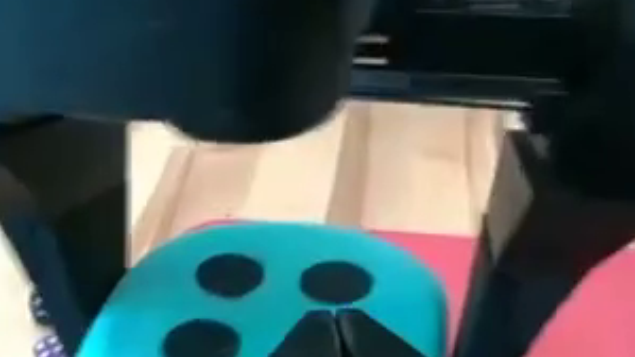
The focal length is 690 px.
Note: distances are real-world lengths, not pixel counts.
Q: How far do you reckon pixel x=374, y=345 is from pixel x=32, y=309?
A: The straight-line distance between pixel x=374, y=345 and pixel x=32, y=309 is 26.2 cm.
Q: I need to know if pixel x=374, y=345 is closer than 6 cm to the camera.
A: no
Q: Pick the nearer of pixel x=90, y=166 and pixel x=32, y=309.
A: Between pixel x=90, y=166 and pixel x=32, y=309, the one closer to the camera is pixel x=90, y=166.
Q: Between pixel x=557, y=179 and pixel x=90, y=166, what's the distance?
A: A straight line from pixel x=557, y=179 to pixel x=90, y=166 would be 10.1 cm long.
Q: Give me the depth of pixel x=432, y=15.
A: The z-distance from the camera to pixel x=432, y=15 is 12.7 cm.
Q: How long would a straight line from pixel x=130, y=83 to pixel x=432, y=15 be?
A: The estimated distance from pixel x=432, y=15 to pixel x=130, y=83 is 7.2 cm.
